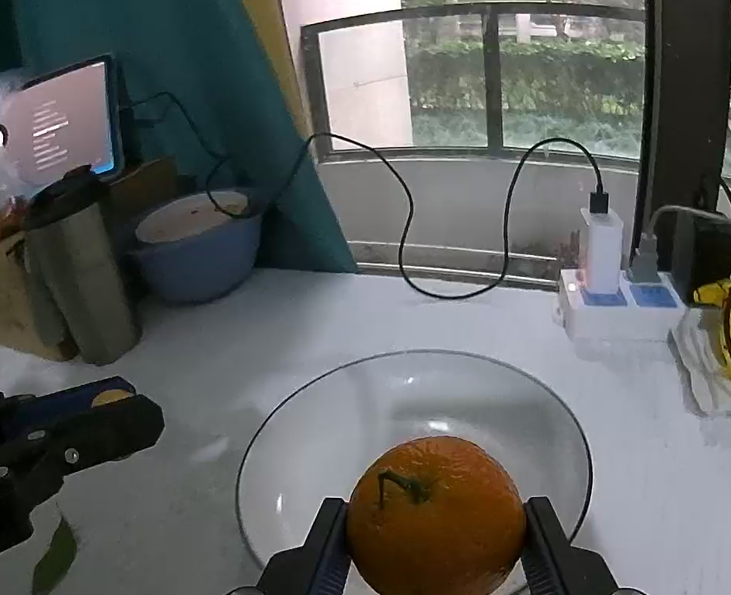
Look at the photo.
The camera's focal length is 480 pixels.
<question>Does this frame include the large orange? Write 1 for yes and 0 for no.</question>
<answer>1</answer>
<question>Locate the plate and estimate the distance from the camera (cm).</question>
<answer>(287, 435), 26.1 cm</answer>
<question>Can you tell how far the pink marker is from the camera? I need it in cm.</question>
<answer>Not in frame.</answer>
